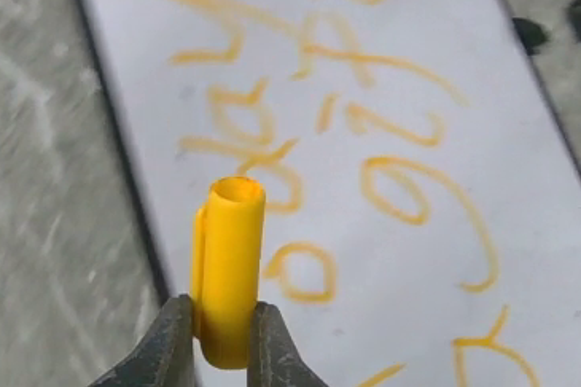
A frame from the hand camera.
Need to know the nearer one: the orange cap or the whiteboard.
the orange cap
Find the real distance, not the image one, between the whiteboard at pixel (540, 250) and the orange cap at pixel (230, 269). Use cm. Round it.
29 centimeters
